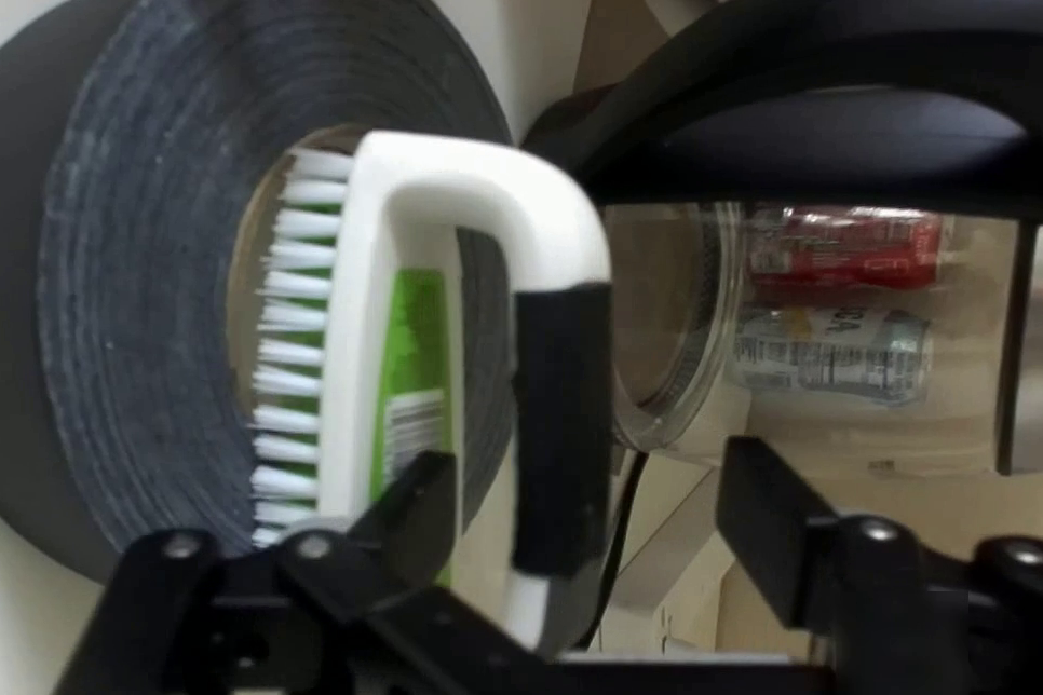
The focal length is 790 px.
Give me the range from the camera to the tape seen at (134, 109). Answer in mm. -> Approximately 131mm
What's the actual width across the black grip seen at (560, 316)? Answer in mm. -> Approximately 16mm
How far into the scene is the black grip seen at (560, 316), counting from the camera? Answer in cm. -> Approximately 13.6cm
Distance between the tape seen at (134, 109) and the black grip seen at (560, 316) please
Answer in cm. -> Approximately 7.9cm
